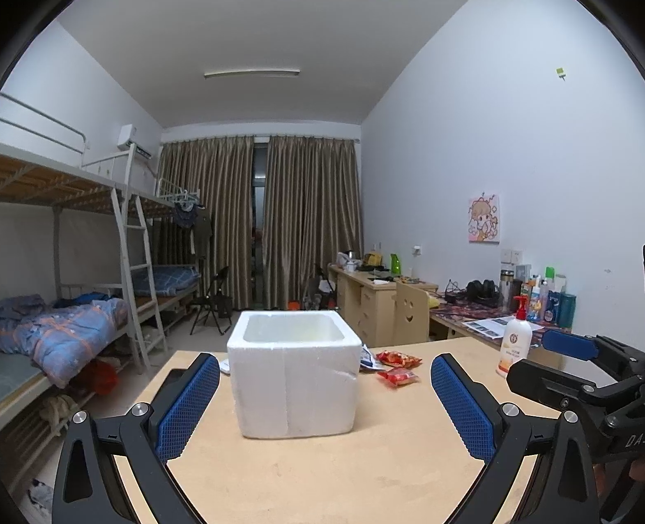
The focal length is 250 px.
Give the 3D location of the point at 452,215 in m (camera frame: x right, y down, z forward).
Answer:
(0.971, -0.363, 1.704)

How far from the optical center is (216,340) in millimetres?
2408

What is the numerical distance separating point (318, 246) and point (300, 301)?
33.38 inches

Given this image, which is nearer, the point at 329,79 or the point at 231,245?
the point at 329,79

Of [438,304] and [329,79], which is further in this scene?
[329,79]

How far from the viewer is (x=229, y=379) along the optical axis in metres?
0.473

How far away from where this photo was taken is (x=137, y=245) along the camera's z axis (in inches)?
114.57

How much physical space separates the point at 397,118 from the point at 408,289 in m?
2.256

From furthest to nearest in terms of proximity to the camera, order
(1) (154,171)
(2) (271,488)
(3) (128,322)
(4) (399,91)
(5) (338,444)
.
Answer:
(1) (154,171)
(4) (399,91)
(3) (128,322)
(5) (338,444)
(2) (271,488)

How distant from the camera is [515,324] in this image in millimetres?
434

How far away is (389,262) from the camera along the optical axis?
9.362 feet

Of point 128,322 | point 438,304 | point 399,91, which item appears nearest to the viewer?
point 438,304

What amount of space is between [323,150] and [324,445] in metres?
3.954

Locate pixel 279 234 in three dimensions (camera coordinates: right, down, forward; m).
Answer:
(-0.628, -0.403, 3.637)

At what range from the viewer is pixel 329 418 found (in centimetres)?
31.5

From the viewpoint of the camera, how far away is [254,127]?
353.3 cm

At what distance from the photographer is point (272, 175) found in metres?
3.588

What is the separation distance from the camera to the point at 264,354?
291 millimetres

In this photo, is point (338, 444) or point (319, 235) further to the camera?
point (319, 235)

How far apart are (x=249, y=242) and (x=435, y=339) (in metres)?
3.053

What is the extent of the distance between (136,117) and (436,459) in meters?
4.222

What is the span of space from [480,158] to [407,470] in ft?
5.663

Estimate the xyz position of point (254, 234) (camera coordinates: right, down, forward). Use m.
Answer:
(-1.034, -0.421, 3.761)
